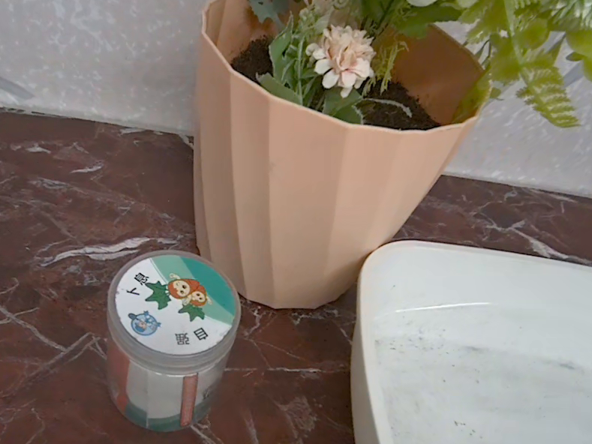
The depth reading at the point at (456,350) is 46 cm.
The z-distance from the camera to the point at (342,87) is 33 cm.
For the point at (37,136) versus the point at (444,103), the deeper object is the point at (37,136).
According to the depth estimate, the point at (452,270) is 44 cm from the camera.
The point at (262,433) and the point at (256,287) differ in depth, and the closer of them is the point at (262,433).
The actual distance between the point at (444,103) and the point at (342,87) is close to 10 cm.
